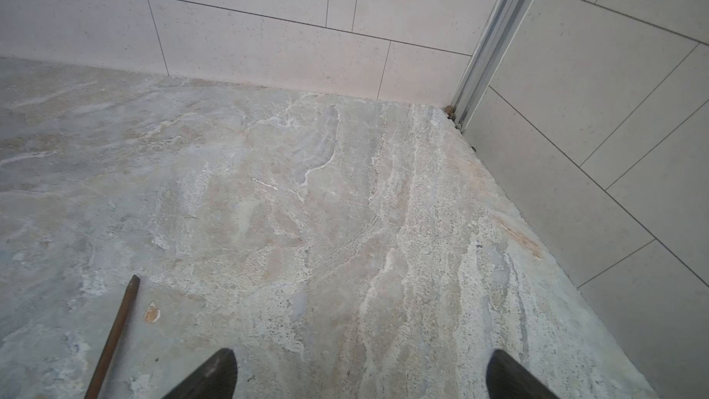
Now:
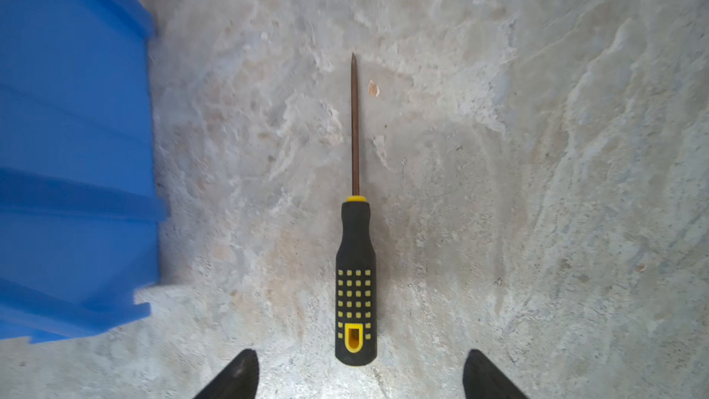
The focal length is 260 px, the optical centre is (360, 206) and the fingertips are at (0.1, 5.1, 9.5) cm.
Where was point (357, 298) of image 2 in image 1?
out of view
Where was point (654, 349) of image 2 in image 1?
out of view
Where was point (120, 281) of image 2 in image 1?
out of view
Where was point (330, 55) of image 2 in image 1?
[106, 277]
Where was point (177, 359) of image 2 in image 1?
out of view
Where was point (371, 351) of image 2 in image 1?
out of view
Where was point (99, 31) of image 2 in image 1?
out of view
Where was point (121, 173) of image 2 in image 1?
out of view
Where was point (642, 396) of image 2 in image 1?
out of view
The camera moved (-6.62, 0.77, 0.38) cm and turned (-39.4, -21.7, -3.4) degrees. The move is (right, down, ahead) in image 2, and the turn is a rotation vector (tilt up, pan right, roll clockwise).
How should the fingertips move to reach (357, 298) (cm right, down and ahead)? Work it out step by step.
Same point in image 1: out of view, so can't triangulate
Estimated depth ≈ 15.0 cm
Right of the camera ≈ -0.2 cm
Down from the camera ≈ 4.9 cm
From the fingertips = (right, down, depth) - fingertips = (-0.2, 4.9, 15.0) - (0.1, 5.1, 9.5) = (-0.3, -0.2, 5.5) cm
Between the fingers? no
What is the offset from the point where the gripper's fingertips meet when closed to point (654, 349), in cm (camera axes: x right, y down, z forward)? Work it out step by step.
Same point in image 1: out of view, so can't triangulate
Estimated depth ≈ 15.4 cm
Right of the camera ≈ 17.5 cm
Down from the camera ≈ 7.9 cm
From the fingertips = (right, down, depth) - fingertips = (17.5, 7.9, 15.4) - (0.1, 5.1, 9.5) = (17.4, 2.8, 5.9) cm
Between the fingers? no
